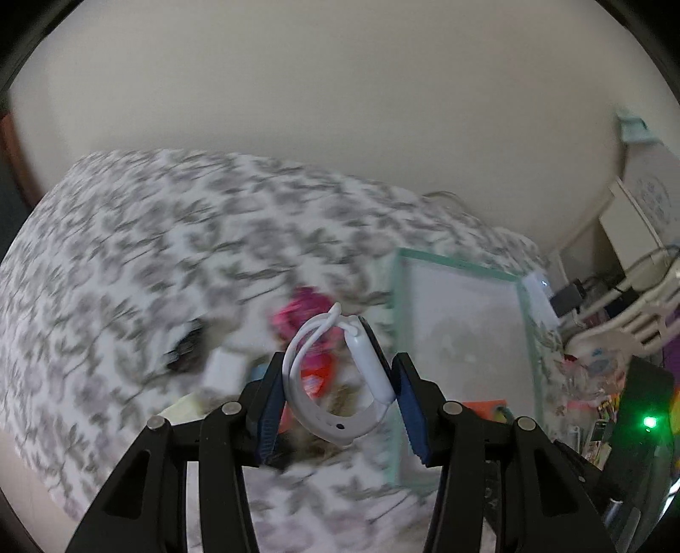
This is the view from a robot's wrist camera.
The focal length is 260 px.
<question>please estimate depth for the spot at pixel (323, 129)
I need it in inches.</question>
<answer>about 16.2 in</answer>
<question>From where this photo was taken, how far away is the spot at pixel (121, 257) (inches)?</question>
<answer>about 11.5 in</answer>
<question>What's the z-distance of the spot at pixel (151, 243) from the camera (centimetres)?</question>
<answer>about 31.3 cm</answer>
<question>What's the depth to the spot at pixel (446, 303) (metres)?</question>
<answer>about 0.346 m</answer>
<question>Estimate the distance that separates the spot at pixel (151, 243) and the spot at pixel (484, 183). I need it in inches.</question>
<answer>about 23.9 in</answer>
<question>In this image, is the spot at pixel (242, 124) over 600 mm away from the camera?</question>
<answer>no</answer>
